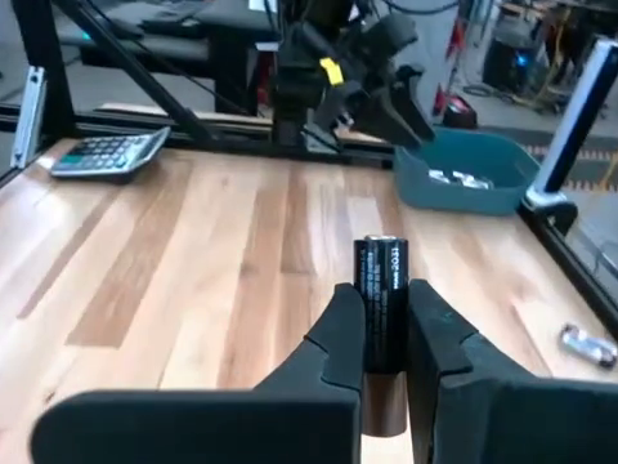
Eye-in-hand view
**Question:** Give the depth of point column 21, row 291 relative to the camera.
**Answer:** Somewhere near 16 inches.

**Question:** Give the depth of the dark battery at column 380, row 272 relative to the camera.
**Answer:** Somewhere near 4 inches.

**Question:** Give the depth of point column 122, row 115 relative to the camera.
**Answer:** Somewhere near 29 inches.

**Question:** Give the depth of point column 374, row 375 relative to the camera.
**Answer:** Somewhere near 4 inches.

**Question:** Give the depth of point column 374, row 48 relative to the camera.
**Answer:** Somewhere near 18 inches.

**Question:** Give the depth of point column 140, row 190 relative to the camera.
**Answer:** Somewhere near 23 inches.

